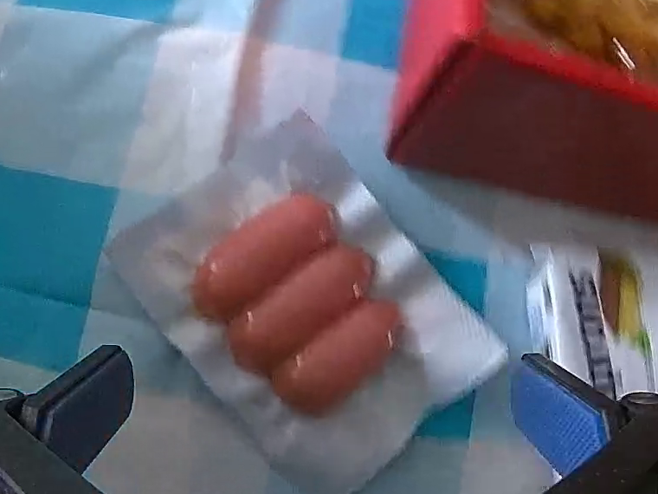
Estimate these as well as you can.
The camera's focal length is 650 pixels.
The sausage pack at (310, 316) measures 0.089 m across.
The estimated distance from the red box at (483, 105) to the sausage pack at (310, 316) is 0.066 m.
The depth of the sausage pack at (310, 316) is 0.157 m.
Looking through the camera, the red box is about 0.148 m away.
